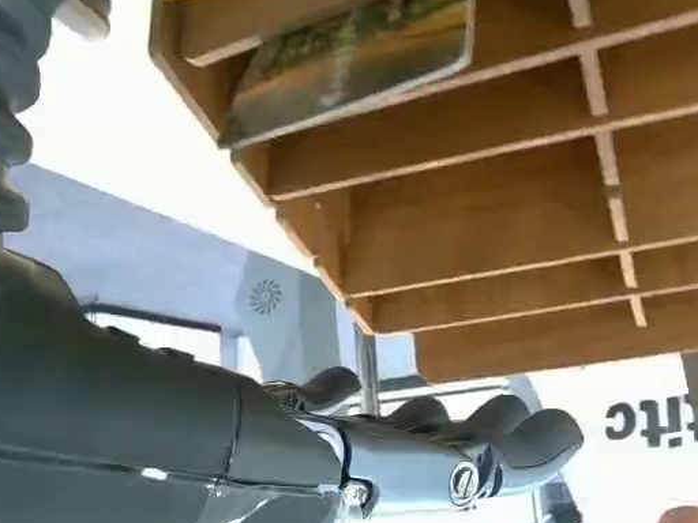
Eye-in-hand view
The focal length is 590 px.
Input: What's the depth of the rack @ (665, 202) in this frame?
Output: About 176mm
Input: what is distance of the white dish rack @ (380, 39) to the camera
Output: No white dish rack visible
